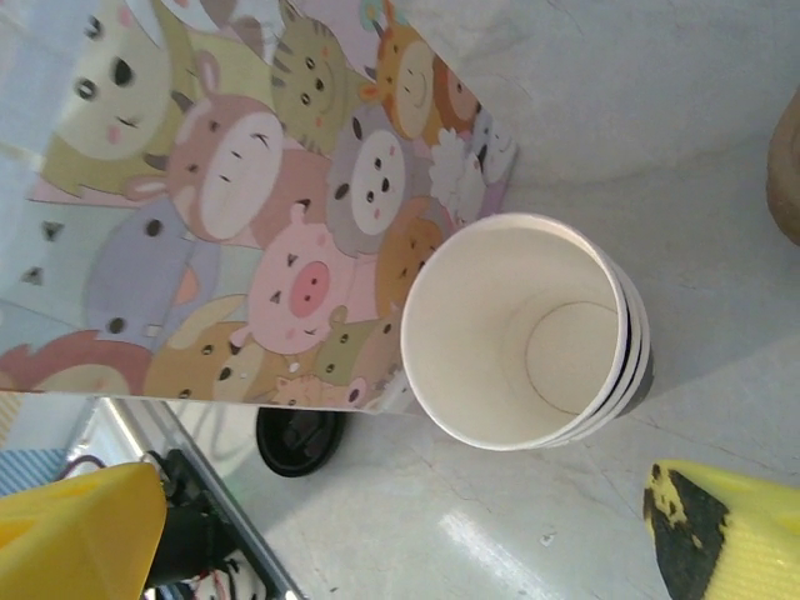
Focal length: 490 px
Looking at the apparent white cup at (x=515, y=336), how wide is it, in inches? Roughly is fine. 3 in
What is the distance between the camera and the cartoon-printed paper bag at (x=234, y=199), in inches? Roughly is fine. 7 in
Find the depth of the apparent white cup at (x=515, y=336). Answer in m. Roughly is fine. 0.29 m
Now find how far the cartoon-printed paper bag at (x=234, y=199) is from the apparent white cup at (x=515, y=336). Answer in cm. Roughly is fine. 18 cm
